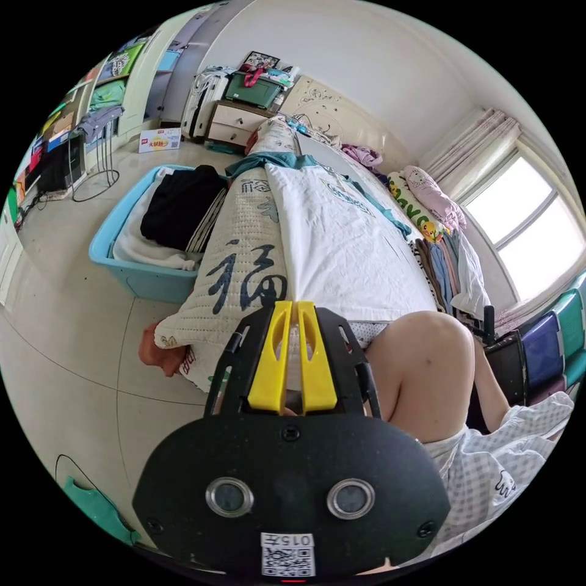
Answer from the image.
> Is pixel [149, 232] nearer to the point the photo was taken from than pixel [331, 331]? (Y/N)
N.
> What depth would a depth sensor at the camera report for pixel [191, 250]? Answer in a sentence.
Measured from the camera, pixel [191, 250] is 45.5 centimetres away.
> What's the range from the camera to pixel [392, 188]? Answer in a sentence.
From where the picture was taken, pixel [392, 188] is about 150.5 centimetres away.
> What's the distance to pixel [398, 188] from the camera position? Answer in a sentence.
The z-distance from the camera to pixel [398, 188] is 144.6 centimetres.
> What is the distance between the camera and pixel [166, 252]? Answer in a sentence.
The z-distance from the camera to pixel [166, 252] is 40.9 centimetres.
